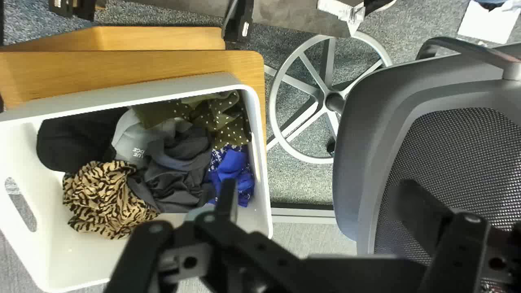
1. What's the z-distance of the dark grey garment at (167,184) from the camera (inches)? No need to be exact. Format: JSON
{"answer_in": 19}
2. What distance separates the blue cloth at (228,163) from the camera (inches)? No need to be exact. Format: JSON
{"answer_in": 22}
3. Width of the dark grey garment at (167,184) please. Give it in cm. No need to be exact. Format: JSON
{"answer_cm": 13}
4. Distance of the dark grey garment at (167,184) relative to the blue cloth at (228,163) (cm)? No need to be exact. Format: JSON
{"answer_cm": 12}
